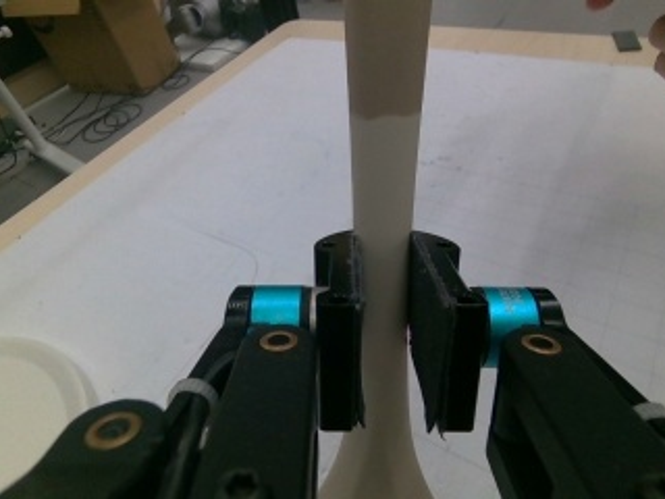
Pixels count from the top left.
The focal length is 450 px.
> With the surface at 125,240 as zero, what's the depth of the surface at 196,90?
Just about 8.4 in.
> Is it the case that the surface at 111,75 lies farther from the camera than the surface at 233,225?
yes
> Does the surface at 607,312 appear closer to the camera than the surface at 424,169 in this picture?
yes
